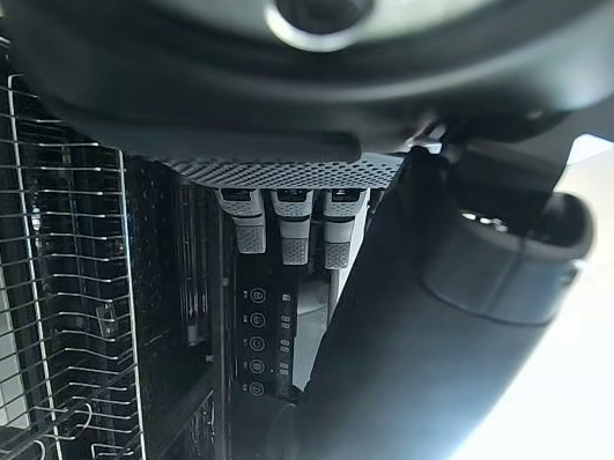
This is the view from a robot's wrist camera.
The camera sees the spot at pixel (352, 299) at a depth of 6.5 cm.
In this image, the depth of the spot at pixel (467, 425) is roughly 6.0 cm.
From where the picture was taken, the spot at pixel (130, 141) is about 6.2 cm away.
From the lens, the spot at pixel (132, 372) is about 36.3 cm away.
